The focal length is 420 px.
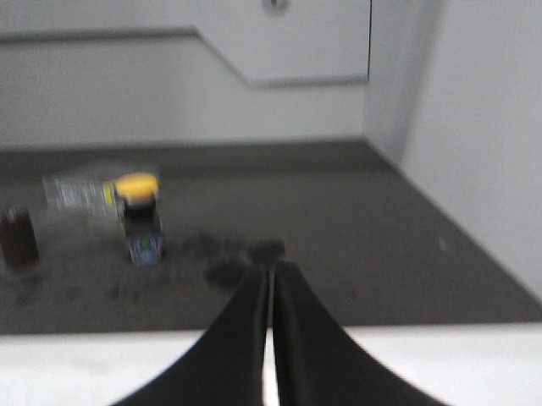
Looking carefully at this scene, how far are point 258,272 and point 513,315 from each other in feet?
0.931

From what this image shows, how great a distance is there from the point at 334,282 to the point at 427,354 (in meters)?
0.126

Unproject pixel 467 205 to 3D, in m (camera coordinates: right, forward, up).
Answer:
(0.215, 0.461, -0.017)

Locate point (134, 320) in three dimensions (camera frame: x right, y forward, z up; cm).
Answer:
(-10.6, 32.7, -10.2)

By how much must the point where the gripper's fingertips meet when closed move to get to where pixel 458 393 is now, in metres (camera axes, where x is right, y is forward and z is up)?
(0.097, 0.099, -0.076)

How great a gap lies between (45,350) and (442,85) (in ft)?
1.634

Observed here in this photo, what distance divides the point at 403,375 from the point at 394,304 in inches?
4.03

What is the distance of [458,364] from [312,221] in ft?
0.910

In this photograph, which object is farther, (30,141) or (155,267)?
(30,141)

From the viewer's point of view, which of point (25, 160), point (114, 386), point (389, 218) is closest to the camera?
point (114, 386)

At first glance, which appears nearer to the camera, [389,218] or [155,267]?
[155,267]

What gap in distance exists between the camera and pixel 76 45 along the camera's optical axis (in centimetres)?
92.4

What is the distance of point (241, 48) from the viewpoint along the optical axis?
902 millimetres

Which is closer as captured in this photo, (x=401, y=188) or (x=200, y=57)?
(x=401, y=188)

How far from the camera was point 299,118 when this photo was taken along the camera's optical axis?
0.977 meters

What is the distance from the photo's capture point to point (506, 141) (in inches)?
15.34

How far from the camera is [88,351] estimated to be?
261 millimetres

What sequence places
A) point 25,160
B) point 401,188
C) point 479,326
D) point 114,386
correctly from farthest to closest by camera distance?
point 25,160, point 401,188, point 479,326, point 114,386

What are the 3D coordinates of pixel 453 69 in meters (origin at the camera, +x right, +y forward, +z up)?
(0.215, 0.497, 0.141)

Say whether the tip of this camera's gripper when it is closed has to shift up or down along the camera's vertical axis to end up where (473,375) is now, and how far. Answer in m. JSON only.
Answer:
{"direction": "down", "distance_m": 0.071}

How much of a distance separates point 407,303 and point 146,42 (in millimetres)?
810

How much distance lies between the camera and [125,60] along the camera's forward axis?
3.062 feet

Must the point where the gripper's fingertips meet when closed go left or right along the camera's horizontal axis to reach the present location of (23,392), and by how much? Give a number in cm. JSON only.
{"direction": "left", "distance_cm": 13.8}

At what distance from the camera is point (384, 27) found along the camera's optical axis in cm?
78.2

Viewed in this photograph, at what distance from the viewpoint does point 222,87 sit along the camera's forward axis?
95.2cm

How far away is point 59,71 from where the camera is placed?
0.943 meters

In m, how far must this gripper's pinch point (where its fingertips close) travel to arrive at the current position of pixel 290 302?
0.028
